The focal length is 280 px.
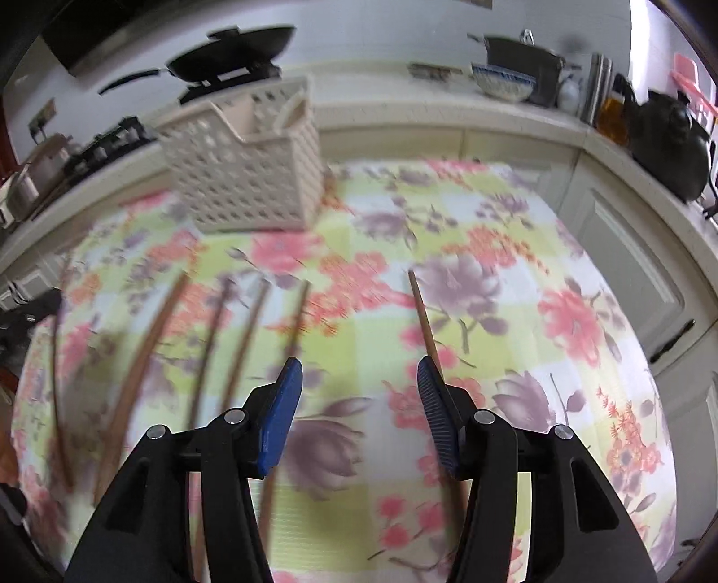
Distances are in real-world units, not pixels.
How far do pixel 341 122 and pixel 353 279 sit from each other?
24.7 cm

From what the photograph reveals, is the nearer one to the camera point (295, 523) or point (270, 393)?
point (270, 393)

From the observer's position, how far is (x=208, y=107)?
0.534 ft

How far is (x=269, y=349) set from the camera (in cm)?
19.1

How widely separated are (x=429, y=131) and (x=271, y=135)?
28.3cm

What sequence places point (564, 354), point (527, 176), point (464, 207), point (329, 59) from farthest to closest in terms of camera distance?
point (329, 59)
point (527, 176)
point (464, 207)
point (564, 354)

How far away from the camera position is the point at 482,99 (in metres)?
0.37

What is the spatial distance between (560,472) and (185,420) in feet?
0.70

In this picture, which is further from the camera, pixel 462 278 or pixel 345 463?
pixel 462 278

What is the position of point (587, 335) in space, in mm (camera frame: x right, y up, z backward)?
(201, -34, -183)

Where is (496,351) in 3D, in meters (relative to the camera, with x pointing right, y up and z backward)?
(0.099, -0.040, -0.183)

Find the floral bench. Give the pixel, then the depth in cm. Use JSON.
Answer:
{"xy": [516, 233], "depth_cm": 26.7}

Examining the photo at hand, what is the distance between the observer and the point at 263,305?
0.710 ft

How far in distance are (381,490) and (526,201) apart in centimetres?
36.7

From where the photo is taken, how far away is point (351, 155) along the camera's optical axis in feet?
1.27

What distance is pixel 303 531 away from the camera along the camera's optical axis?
114 millimetres

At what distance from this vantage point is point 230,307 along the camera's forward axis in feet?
0.71

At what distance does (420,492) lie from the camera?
12.8cm
